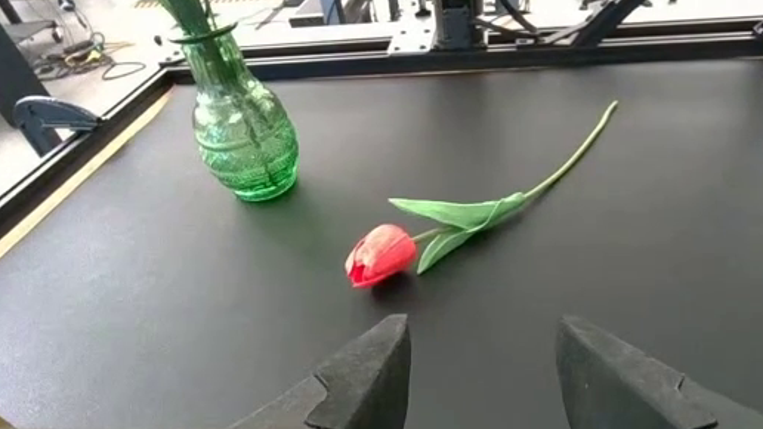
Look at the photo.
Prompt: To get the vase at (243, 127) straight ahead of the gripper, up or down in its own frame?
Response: Move the gripper up.

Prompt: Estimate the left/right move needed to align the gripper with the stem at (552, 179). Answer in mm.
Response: It comes to 72mm to the right.

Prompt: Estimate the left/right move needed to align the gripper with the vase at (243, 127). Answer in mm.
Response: It comes to 163mm to the left.

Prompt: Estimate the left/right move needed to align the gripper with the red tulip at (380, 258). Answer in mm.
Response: It comes to 50mm to the left.

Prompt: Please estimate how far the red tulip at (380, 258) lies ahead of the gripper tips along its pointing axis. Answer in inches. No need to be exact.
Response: Roughly 7in ahead of the tips.

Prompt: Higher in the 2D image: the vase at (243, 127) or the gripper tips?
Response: In the 2D image, the vase at (243, 127) appears higher than the gripper tips.

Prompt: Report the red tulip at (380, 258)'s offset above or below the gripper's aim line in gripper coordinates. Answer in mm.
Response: Shift 45mm down.

